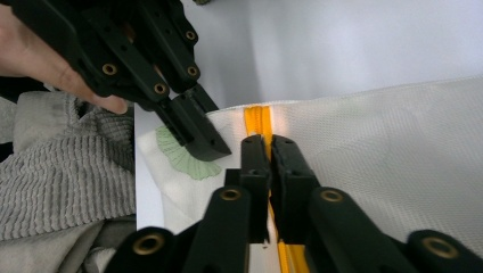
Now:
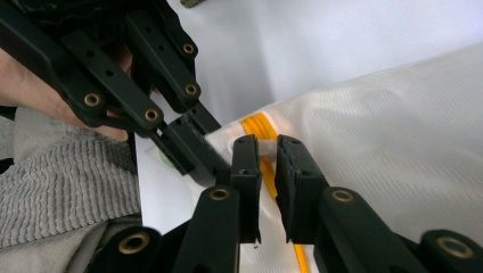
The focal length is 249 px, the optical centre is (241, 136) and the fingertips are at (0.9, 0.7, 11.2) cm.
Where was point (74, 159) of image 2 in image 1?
[74, 155]
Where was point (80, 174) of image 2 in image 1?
[79, 171]
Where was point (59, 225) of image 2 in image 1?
[55, 223]
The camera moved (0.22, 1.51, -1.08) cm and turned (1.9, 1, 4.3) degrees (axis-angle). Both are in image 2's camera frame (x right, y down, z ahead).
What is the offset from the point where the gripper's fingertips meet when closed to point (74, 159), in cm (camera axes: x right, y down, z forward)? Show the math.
Match in image 1: (74, 155)
Lens distortion: small
With the camera's turn undone = (74, 155) rotated by (-1.9, -1, -4.3) degrees = (69, 176)
Shift in y = 176 - 159 = 17 px
Pixels from centre = 176 - 136 = 40 px
Depth = (focal length * move down - pixels from centre * move ahead) / shift = (249 * 1.51 - 40 * (-1.08)) / 17 = (375.99 - (-43.2)) / 17 = 419.19 / 17 = 24.7 cm
Right of the camera ≈ -16.8 cm
Down from the camera ≈ 2.3 cm
Offset = (right, down, depth) - fingertips = (-16.8, 2.3, 24.7) - (0.9, 0.7, 11.2) = (-17.7, 1.6, 13.5) cm
Between the fingers? no
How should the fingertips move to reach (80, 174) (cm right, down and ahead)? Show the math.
Match in image 1: (79, 171)
Lens distortion: small
With the camera's turn undone = (79, 171) rotated by (-1.9, -1, -4.3) degrees = (75, 192)
Shift in y = 192 - 174 = 18 px
Pixels from centre = 192 - 136 = 56 px
Depth = (focal length * move down - pixels from centre * move ahead) / shift = (249 * 1.51 - 56 * (-1.08)) / 18 = (375.99 - (-60.48)) / 18 = 436.47 / 18 = 24.2 cm
Right of the camera ≈ -15.8 cm
Down from the camera ≈ 3.8 cm
Offset = (right, down, depth) - fingertips = (-15.8, 3.8, 24.2) - (0.9, 0.7, 11.2) = (-16.7, 3.1, 13.0) cm
Between the fingers? no
